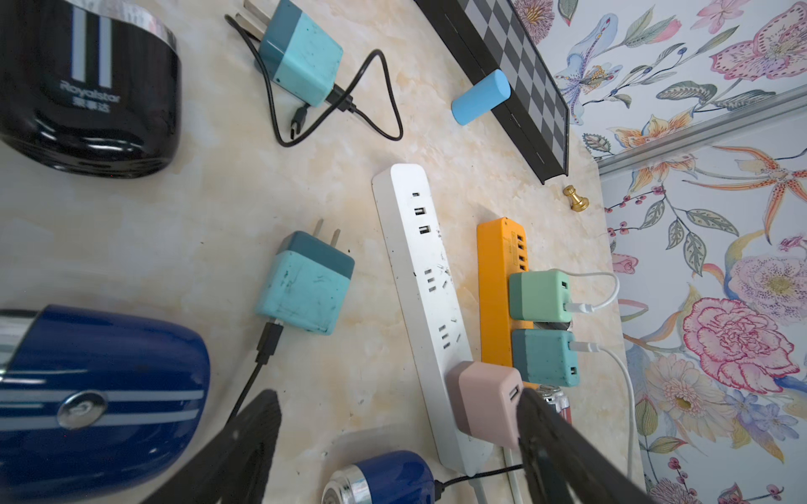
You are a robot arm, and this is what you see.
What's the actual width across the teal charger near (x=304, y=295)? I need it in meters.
0.042 m
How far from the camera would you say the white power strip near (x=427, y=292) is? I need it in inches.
8.3 in
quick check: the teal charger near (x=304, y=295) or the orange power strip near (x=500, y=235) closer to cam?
the teal charger
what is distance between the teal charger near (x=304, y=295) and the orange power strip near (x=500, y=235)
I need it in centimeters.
21.0 cm
